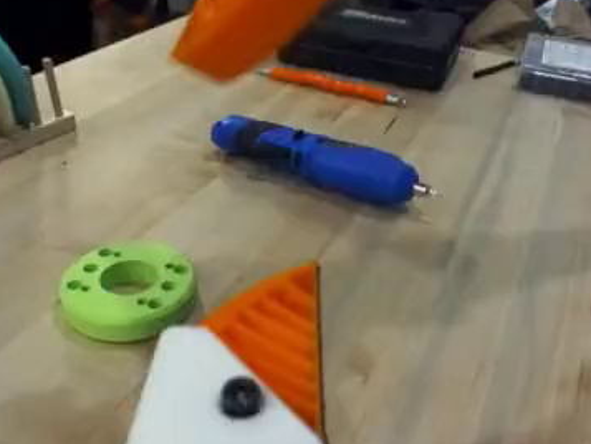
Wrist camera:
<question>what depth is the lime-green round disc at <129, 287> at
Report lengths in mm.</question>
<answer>425</answer>
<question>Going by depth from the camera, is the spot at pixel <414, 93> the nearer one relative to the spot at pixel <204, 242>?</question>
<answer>no</answer>
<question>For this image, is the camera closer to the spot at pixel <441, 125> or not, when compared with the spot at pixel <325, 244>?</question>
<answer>no</answer>
